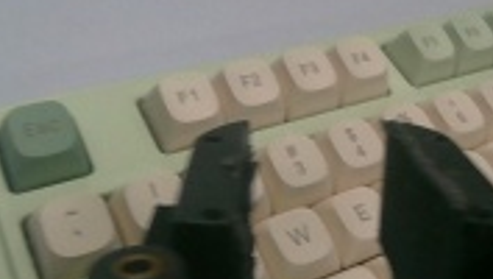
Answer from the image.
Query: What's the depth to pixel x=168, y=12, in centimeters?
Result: 24.5 cm.
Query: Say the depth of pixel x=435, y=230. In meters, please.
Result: 0.081 m.
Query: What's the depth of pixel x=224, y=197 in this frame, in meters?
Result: 0.079 m.
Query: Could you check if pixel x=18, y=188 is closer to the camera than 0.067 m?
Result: Nope.
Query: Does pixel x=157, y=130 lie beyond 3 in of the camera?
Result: Yep.
